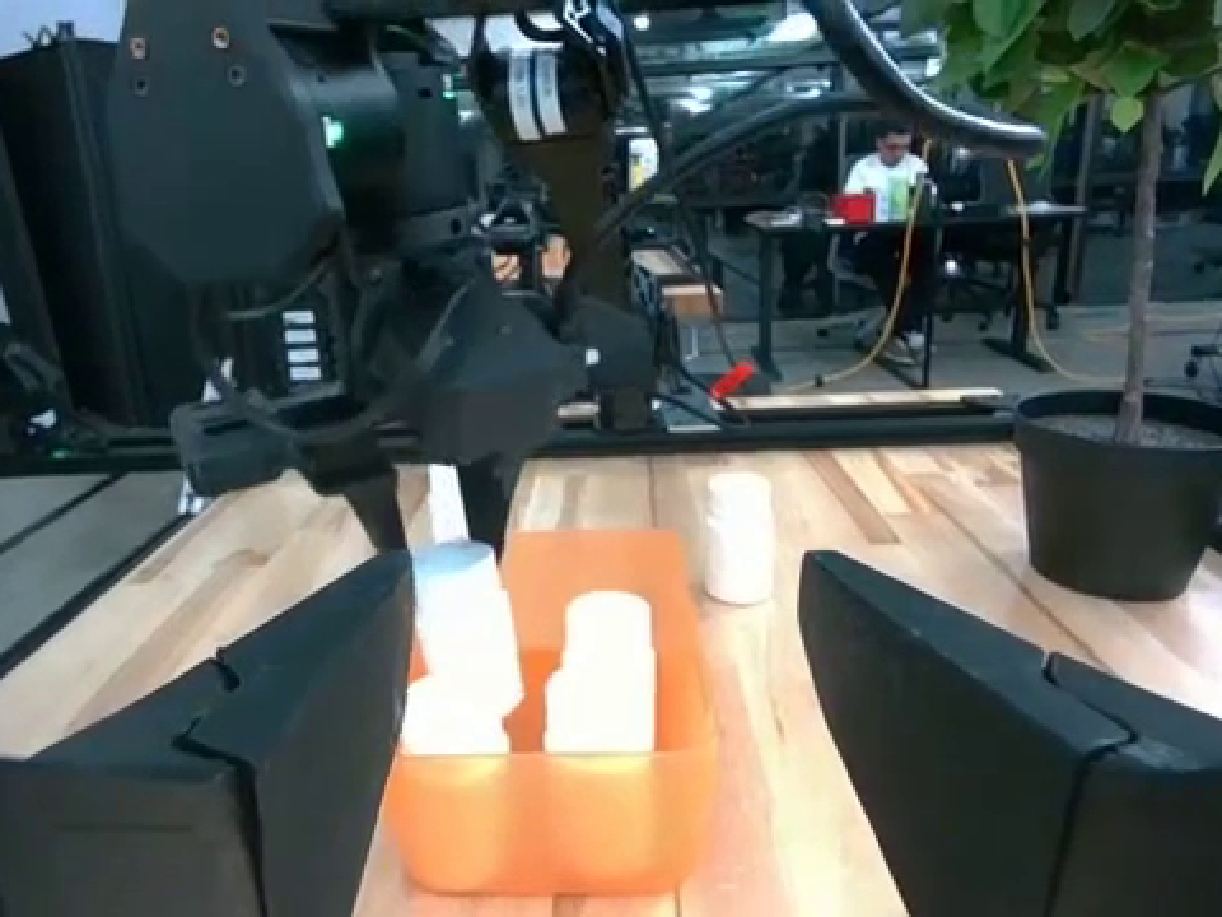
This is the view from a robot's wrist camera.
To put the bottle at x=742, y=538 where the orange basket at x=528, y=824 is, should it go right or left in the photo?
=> left
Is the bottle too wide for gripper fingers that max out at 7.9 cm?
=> No
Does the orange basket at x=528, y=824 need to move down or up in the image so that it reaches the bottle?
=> up
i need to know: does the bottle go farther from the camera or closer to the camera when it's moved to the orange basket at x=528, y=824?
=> closer
